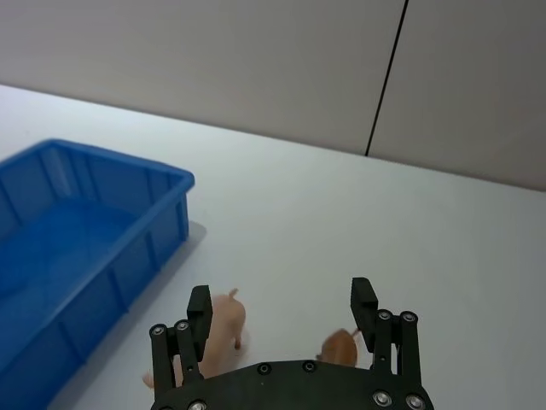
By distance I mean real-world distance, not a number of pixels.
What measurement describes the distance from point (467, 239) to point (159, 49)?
51.4 cm

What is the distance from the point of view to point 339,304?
0.300 meters

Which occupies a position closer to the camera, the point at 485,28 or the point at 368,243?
the point at 368,243

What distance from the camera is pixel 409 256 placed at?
354 millimetres

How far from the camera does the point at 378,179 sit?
18.38 inches

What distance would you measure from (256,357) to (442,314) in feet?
0.557

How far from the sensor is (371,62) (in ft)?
1.491

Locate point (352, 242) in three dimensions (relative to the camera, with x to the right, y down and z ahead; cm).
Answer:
(8.9, 4.0, 36.7)

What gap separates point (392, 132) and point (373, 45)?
128 millimetres

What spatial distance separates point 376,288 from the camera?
1.043ft

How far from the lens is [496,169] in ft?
1.617

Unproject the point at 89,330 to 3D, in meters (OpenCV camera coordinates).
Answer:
(-0.129, 0.088, 0.236)

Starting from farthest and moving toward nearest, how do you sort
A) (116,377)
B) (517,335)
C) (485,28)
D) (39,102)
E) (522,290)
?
1. (39,102)
2. (485,28)
3. (522,290)
4. (517,335)
5. (116,377)

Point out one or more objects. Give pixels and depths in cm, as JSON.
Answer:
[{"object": "plain pale grey panelled wall", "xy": [213, 61], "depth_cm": 51.6}, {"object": "flat white tabletop", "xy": [357, 213], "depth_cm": 40.9}]

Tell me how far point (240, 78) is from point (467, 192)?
1.215 ft

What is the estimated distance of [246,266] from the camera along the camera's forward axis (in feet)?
1.080

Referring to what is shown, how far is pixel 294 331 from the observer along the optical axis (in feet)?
0.903

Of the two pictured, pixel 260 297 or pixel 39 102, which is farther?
pixel 39 102
